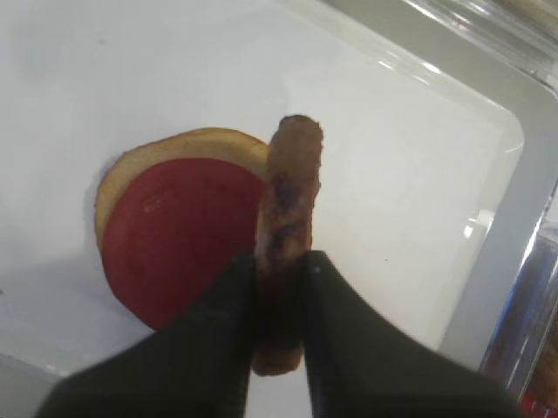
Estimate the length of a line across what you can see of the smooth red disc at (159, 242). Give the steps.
Physical span: about 7.7 cm
Endpoints: (110, 286), (244, 169)
Span in pixels = sqrt((244 - 110)^2 + (286 - 169)^2) = 178 px
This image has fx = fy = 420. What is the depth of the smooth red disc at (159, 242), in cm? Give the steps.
Distance from the camera = focal length * physical span / span in pixels = 420 * 7.7 / 178 = 18.2 cm
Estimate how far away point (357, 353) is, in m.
0.067
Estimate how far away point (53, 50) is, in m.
0.199
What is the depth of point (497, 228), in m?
0.245
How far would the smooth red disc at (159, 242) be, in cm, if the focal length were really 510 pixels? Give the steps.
Distance from the camera = focal length * physical span / span in pixels = 510 * 7.7 / 178 = 22.1 cm
